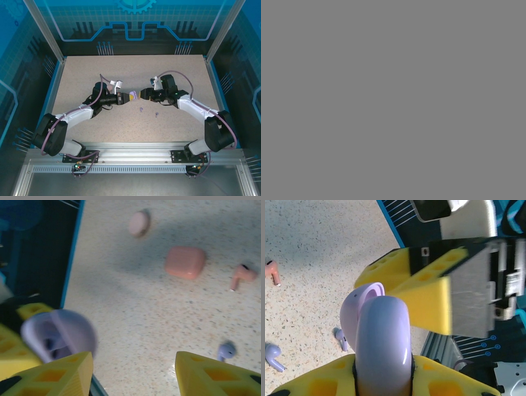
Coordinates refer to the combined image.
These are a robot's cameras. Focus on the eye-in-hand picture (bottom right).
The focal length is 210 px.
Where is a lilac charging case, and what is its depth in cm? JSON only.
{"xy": [382, 345], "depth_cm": 6.9}
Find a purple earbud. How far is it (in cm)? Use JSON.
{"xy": [273, 356], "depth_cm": 22.0}
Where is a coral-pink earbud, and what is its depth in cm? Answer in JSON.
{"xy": [270, 271], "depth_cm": 25.3}
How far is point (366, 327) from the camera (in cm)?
7.3
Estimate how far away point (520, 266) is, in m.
0.144
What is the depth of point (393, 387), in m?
0.068
